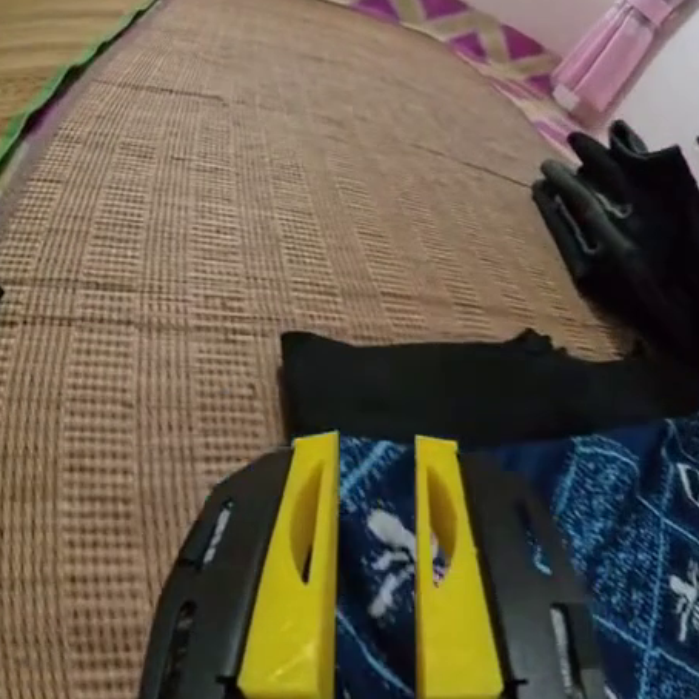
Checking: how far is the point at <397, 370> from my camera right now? 10.1 in
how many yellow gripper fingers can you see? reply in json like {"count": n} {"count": 2}
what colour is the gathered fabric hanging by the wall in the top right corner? light pink
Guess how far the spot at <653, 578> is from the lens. 8.2 in
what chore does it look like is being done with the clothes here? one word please folding
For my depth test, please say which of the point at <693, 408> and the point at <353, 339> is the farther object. the point at <693, 408>
